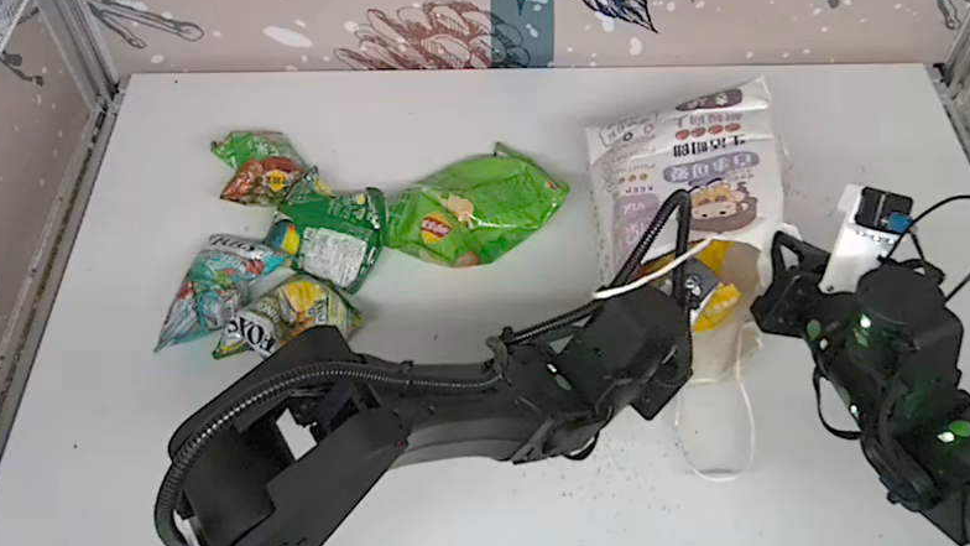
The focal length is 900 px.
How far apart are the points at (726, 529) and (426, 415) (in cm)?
45.1
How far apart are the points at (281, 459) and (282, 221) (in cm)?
53.1
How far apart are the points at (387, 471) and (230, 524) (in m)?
0.088
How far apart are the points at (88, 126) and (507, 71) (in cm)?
58.4
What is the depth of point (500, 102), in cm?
123.9
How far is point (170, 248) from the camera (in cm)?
105.5
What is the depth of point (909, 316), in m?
0.603
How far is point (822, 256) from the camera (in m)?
0.743
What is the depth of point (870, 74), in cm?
123.0
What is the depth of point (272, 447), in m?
0.516
